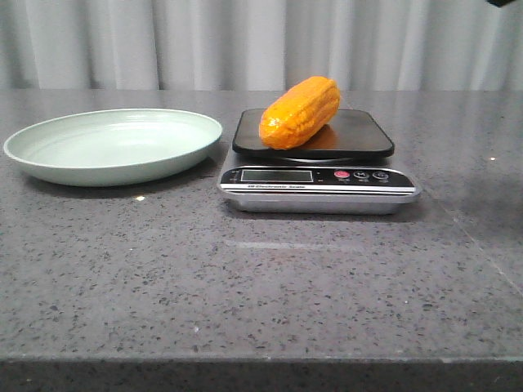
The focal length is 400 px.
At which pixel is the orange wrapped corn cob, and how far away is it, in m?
(299, 111), 0.310 m
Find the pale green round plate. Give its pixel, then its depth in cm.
(67, 149), 42.5 cm
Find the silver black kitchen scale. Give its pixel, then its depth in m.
(314, 155), 0.323 m
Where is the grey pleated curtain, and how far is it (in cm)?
(46, 46), 73.4 cm
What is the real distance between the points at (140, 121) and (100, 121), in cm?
4.5
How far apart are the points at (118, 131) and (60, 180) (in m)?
0.172
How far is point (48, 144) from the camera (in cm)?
41.9
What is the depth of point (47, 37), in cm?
73.0
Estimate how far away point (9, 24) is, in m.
0.775
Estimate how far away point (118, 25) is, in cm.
71.8
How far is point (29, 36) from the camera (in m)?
0.803
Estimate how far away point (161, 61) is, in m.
0.797
